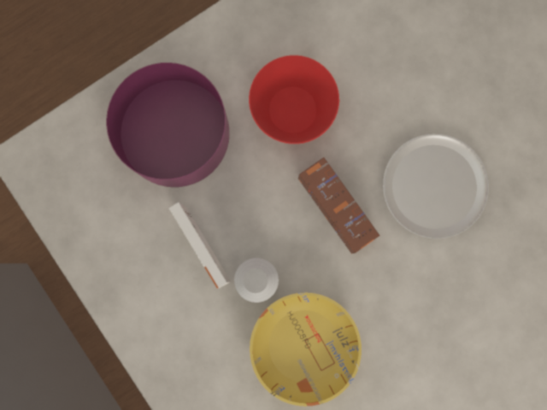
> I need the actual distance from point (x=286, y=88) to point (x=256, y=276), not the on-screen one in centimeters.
30cm
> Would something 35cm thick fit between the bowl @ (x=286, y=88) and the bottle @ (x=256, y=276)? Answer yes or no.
no
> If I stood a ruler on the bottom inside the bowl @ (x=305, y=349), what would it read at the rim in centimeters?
4cm
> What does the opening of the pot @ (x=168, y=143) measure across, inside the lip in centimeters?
16cm
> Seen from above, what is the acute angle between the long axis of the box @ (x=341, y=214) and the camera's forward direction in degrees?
36 deg
